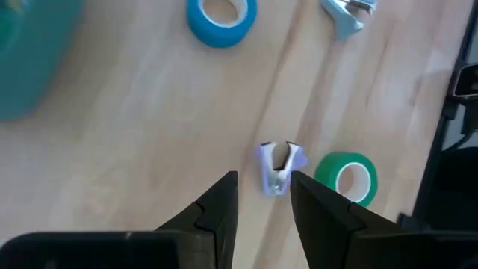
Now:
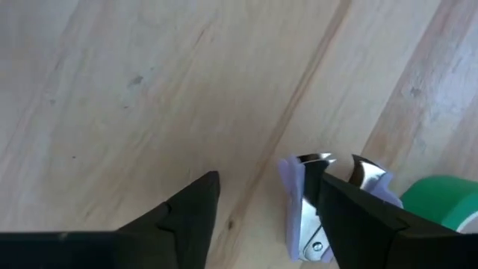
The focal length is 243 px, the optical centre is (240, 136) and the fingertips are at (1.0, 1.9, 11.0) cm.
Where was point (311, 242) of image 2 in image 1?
[274, 184]
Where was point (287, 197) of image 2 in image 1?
[259, 164]
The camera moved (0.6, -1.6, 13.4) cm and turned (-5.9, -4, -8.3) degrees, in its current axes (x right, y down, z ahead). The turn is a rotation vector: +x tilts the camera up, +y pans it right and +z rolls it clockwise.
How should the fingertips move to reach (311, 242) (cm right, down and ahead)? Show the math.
In image 1: (274, 184)
Lens distortion: small
Without the rotation = (274, 184) rotated by (5.9, 4, 8.3) degrees = (285, 164)
Shift in y = 164 - 242 = -78 px
Pixels from centre = 164 - 136 = 28 px
Depth = (focal length × move down - pixels from centre × move ahead) / shift = (243 × (-1.6) - 28 × 13.4) / (-78) = (-388.8 - 375.2) / (-78) = -764 / (-78) = 9.8 cm
Right of the camera = (x - centre x) × depth / focal length = (311 - 240) × 9.8 / 243 = 2.9 cm
Down from the camera = (y - centre y) × depth / focal length = (242 - 136) × 9.8 / 243 = 4.3 cm
From the fingertips = (right, down, depth) - fingertips = (2.9, 4.3, 9.8) - (1.0, 1.9, 11.0) = (1.9, 2.4, -1.2) cm
Between the fingers? no
